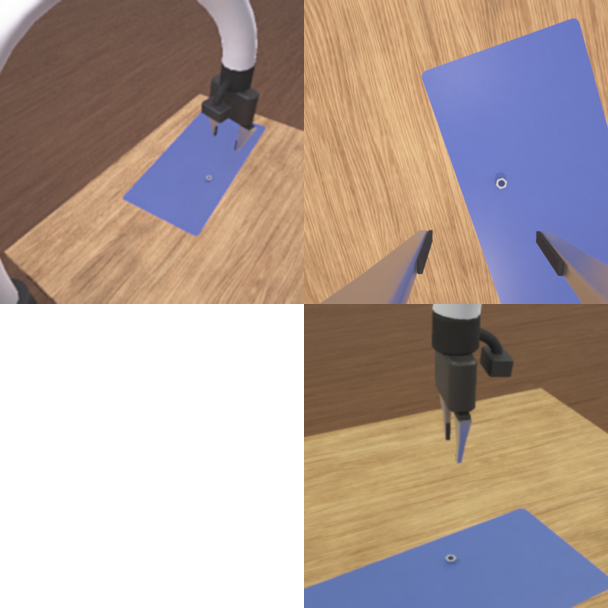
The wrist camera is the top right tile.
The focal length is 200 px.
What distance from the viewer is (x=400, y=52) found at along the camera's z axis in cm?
24.2

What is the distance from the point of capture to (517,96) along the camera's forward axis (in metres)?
0.243

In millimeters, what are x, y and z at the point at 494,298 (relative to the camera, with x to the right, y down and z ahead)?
(54, 202, 270)

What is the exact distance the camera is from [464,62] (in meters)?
0.241

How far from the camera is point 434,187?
25.7cm

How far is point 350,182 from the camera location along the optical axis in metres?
0.260

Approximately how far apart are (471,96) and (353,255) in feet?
0.863

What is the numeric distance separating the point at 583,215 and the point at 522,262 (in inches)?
4.06

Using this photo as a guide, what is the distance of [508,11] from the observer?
0.767 feet

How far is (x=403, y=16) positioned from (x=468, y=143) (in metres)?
0.173

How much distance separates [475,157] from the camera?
252 millimetres

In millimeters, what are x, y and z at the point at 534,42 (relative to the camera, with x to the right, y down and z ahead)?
(97, -134, 236)

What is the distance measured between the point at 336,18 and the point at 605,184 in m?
0.396

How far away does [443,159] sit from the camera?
0.831ft

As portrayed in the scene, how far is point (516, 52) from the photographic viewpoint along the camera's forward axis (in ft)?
0.780

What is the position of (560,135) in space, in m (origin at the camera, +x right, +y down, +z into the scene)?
(0.133, -0.022, 0.246)

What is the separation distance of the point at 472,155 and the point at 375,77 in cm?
15.6
